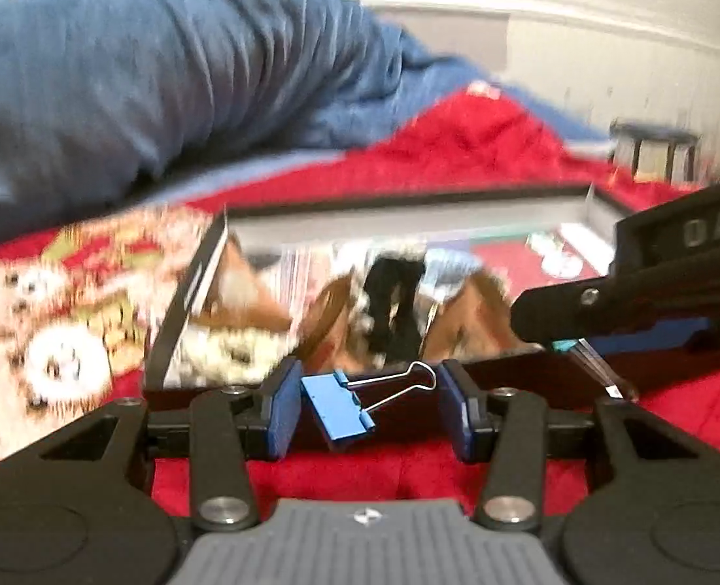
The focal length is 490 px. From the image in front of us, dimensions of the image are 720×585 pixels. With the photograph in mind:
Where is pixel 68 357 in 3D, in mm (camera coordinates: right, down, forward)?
(-181, 44, 264)

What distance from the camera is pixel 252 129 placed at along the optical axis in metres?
0.687

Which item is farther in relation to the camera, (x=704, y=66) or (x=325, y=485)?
(x=704, y=66)

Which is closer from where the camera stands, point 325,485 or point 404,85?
point 325,485

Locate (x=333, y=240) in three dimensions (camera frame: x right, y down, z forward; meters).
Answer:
(-0.021, -0.041, 0.386)

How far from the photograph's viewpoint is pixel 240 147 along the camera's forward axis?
70.2cm

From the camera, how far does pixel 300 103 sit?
708mm

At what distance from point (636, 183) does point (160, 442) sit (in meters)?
0.555

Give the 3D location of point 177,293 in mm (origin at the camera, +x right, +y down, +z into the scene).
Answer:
(-104, 2, 265)

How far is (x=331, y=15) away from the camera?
0.663 meters

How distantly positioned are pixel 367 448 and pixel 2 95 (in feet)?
1.576

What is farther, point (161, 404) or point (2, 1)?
point (2, 1)

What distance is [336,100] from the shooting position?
74.8 centimetres

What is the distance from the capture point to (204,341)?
252 millimetres

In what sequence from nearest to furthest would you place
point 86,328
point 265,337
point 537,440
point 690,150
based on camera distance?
point 537,440 → point 265,337 → point 86,328 → point 690,150

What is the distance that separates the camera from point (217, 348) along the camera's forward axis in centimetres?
24.8

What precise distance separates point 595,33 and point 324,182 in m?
1.366

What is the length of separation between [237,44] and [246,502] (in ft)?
2.035

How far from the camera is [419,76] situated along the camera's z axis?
0.807m

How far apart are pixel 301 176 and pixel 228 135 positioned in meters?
0.189

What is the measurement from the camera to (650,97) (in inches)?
60.40

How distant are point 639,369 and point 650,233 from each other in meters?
0.144

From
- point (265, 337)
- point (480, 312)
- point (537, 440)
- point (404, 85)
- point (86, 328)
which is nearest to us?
point (537, 440)
